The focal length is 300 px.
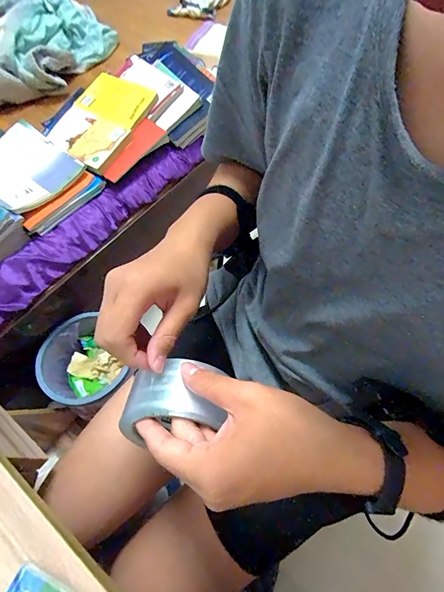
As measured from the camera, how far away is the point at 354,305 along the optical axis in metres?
0.270

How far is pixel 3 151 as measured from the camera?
825 millimetres

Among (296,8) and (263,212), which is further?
(263,212)

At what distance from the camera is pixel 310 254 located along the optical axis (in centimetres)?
28.3

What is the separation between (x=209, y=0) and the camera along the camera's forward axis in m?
1.312

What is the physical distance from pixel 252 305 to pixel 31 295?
573mm

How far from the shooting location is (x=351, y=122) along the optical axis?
0.678 ft

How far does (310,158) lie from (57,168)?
758 mm

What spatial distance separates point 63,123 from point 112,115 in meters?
0.140

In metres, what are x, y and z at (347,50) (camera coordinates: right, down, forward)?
(0.081, -0.158, 0.196)

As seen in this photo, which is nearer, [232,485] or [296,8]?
[232,485]

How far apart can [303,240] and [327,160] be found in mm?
71

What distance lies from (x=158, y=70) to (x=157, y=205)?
0.406 m

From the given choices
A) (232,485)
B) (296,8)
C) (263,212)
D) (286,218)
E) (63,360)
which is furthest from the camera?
(63,360)

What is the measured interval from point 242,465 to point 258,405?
0.123 feet

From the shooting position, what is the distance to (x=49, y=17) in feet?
3.534

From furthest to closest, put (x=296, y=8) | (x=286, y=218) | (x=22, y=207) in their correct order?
(x=22, y=207)
(x=286, y=218)
(x=296, y=8)

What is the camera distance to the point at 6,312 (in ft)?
2.222

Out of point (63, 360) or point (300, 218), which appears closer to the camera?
point (300, 218)

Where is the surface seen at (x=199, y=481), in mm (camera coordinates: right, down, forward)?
(-14, 113, 185)

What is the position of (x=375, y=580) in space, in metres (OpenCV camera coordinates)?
(0.411, 0.763, 0.817)

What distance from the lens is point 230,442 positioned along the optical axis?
0.191 m

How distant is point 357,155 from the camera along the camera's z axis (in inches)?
8.34
